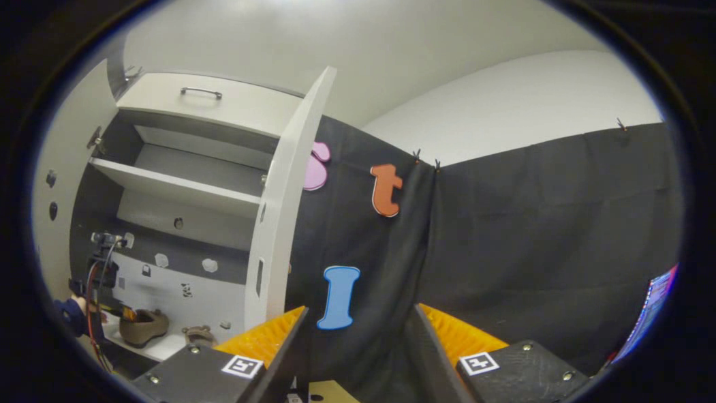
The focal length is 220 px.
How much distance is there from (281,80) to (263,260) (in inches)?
70.03

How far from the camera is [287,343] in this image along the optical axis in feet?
0.291

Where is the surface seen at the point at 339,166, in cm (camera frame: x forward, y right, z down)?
(92.8, -7.9, -17.3)

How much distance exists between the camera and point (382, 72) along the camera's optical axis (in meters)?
1.632

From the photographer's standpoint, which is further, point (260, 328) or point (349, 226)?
point (349, 226)

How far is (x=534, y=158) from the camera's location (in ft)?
2.412

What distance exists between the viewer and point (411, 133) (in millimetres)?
1633

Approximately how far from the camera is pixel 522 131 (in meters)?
0.884

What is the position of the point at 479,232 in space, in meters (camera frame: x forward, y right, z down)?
(0.815, 0.515, 0.139)

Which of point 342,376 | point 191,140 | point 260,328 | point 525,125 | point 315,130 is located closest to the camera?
point 260,328

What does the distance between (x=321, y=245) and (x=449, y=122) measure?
127.3 centimetres

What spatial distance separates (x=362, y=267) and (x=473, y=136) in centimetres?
106.5

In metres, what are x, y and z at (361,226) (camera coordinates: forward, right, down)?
(0.903, 0.014, 0.115)

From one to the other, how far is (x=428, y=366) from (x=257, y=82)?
0.669m

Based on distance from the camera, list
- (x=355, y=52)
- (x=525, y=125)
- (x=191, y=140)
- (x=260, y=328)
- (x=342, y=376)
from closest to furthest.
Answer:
(x=260, y=328), (x=191, y=140), (x=342, y=376), (x=525, y=125), (x=355, y=52)

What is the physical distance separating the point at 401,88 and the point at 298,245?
72.89 inches

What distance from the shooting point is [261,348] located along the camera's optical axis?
0.259 feet

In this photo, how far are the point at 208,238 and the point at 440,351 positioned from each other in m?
0.679

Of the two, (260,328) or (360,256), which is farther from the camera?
(360,256)

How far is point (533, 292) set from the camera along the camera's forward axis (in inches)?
20.29

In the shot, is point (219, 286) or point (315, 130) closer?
point (315, 130)

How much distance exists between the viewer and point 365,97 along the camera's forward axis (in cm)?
198.2

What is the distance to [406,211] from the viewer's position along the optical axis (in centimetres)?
101.4
